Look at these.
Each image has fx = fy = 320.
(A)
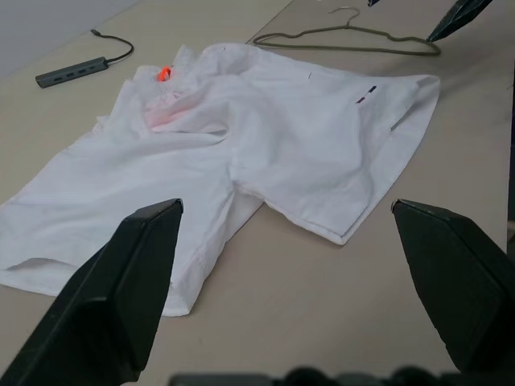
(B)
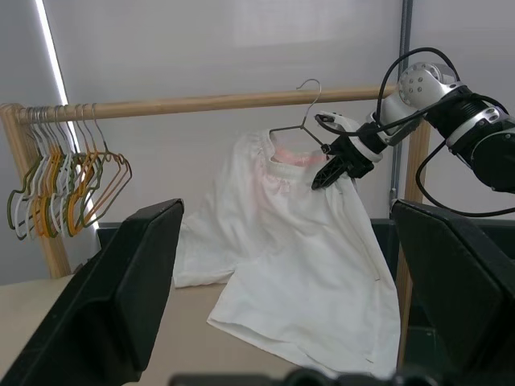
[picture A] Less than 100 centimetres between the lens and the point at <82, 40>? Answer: yes
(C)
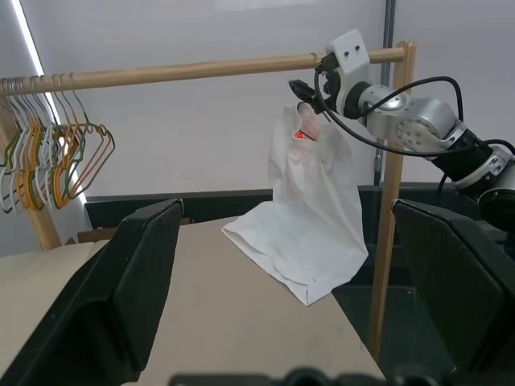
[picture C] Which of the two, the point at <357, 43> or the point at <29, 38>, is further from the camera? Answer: the point at <29, 38>
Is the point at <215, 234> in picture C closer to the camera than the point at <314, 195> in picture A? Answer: no
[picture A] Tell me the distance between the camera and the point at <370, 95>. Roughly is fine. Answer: 35 centimetres
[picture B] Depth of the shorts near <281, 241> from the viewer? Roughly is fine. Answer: 58 centimetres
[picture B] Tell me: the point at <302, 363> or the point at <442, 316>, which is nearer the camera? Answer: the point at <442, 316>
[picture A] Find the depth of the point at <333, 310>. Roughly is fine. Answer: 22 centimetres
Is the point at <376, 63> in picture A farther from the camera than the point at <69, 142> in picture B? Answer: no
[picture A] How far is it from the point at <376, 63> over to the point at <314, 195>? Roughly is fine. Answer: 27 centimetres
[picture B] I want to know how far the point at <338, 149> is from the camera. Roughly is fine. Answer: 50 centimetres
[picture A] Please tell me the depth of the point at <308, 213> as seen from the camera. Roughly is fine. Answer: 27 centimetres
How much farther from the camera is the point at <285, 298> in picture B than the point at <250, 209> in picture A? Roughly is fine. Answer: 24 centimetres
